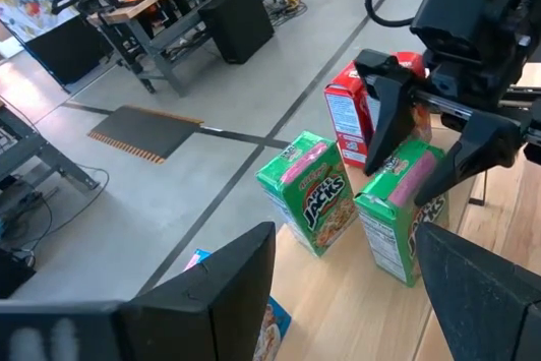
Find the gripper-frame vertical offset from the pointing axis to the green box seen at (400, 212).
down 4.9 centimeters
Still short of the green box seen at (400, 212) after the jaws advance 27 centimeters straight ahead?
no
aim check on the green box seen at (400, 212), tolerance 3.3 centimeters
no
